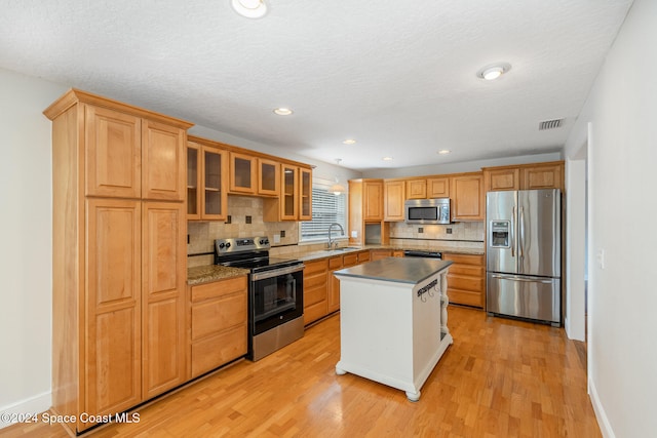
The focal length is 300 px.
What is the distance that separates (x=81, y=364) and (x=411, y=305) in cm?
230

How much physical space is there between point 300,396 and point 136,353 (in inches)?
49.7

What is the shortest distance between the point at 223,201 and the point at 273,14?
2.00 metres

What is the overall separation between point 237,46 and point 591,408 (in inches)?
136

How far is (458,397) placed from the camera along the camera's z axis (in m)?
2.34

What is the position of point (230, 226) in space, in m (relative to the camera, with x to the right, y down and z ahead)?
(-1.15, 0.08, 3.54)

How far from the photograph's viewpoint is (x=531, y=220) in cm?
399

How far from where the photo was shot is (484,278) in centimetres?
453

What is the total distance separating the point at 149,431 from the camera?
6.54 ft

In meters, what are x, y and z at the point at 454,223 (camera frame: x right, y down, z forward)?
(2.20, 0.07, 5.28)

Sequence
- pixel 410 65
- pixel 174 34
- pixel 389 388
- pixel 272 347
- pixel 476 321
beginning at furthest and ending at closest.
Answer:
pixel 476 321
pixel 272 347
pixel 389 388
pixel 410 65
pixel 174 34

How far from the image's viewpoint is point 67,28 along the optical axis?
160 cm

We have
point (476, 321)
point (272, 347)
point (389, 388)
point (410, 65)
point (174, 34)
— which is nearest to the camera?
point (174, 34)

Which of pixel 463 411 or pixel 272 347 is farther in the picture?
pixel 272 347

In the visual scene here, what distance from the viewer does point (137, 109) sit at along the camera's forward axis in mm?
2143

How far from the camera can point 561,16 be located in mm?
1521

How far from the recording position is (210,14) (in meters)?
1.50

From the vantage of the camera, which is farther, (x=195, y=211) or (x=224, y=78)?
(x=195, y=211)

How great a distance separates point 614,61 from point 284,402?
3101mm

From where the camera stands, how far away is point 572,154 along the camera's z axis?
3.24m

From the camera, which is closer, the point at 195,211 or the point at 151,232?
the point at 151,232

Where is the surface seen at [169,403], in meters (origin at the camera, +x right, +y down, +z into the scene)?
(-1.20, 1.40, 2.29)

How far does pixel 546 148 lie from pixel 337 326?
3839 mm
